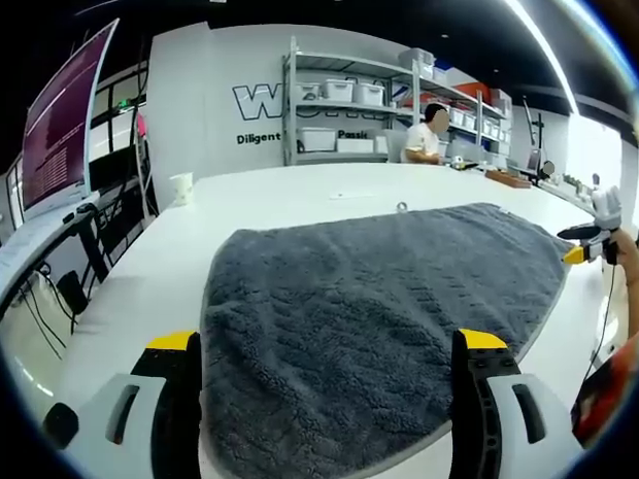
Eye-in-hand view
- the surface at column 326, row 279 range from camera: 229 millimeters
- measured depth of the surface at column 329, row 293: 210 millimeters
- straight-line distance the surface at column 425, row 213 to the surface at column 326, row 279: 293 millimeters
- sensor-to-surface at column 264, row 101 distance: 2220 millimeters
- the surface at column 425, row 213 depth value: 411 millimeters
